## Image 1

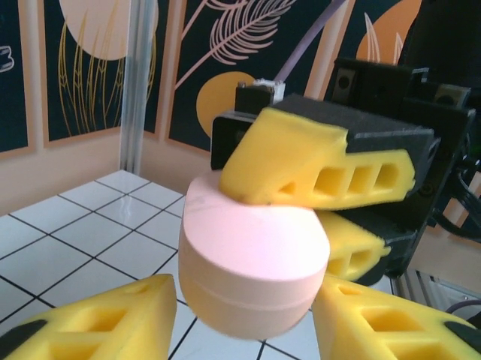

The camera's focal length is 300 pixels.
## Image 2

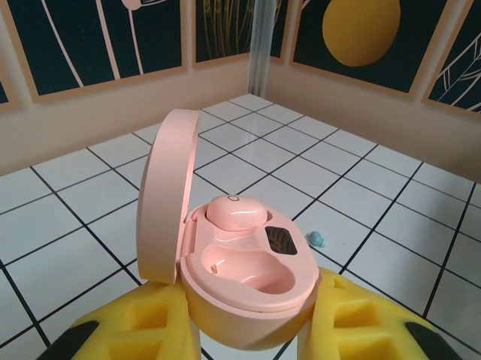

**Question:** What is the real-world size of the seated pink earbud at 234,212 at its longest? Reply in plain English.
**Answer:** About 2.1 cm, I think.

